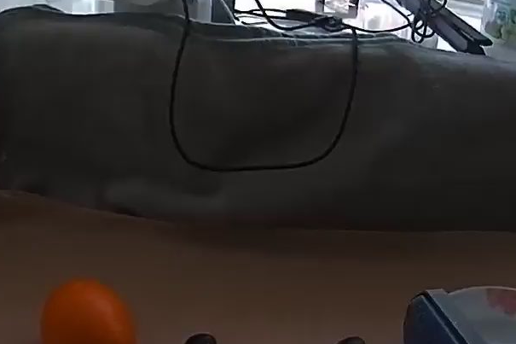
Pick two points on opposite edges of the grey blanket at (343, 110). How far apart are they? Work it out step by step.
Real size ≈ 17.4 cm
Endpoints: (332, 227), (350, 38)
Size in pixels = √((350 - 332)² + (227 - 38)²) = 190 px
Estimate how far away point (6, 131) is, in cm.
49.9
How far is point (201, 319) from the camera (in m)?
0.395
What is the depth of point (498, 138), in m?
0.437
